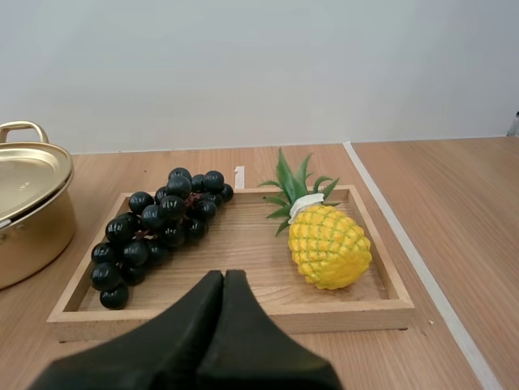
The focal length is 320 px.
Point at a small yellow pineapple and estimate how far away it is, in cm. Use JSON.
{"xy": [328, 244], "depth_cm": 22.7}
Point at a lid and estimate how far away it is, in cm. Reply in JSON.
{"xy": [35, 168], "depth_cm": 30.5}
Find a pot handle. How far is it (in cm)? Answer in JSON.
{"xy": [20, 125], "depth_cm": 35.4}
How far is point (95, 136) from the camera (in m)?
0.471
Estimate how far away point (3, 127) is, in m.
0.347
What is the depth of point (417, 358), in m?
0.217
